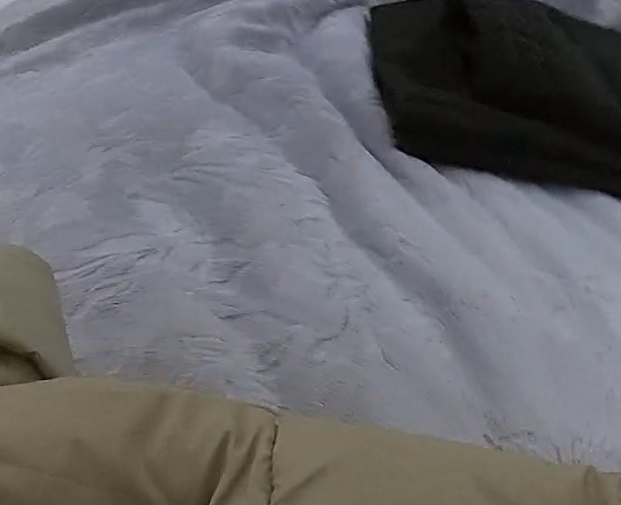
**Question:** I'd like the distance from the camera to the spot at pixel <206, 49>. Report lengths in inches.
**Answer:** Looks like 17.4 inches.

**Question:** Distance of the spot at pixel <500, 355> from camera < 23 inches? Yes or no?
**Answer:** yes

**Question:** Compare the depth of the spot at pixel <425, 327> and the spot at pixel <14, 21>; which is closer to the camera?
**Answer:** The spot at pixel <425, 327> is nearer the lens.

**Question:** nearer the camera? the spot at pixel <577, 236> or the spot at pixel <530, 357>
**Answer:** It's the spot at pixel <530, 357>.

